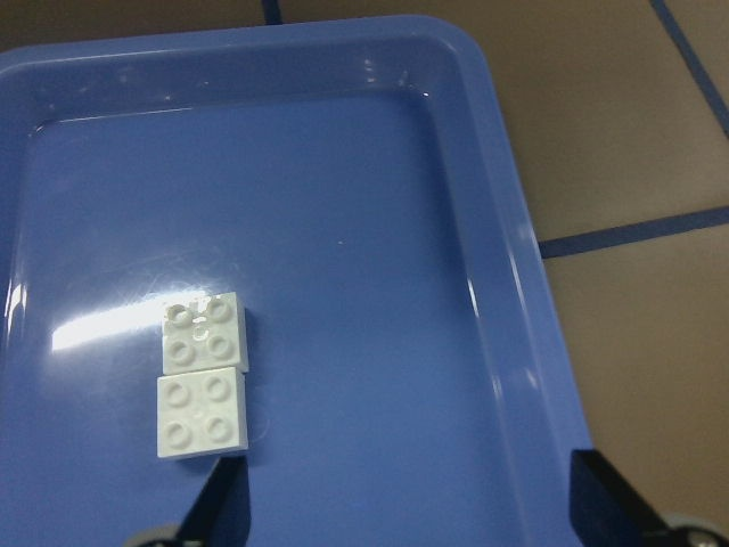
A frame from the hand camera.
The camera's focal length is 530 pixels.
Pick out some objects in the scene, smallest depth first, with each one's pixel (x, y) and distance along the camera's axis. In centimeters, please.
- white toy brick: [199, 413], 21.6 cm
- white toy brick: [203, 333], 22.7 cm
- blue plastic tray: [355, 184], 27.6 cm

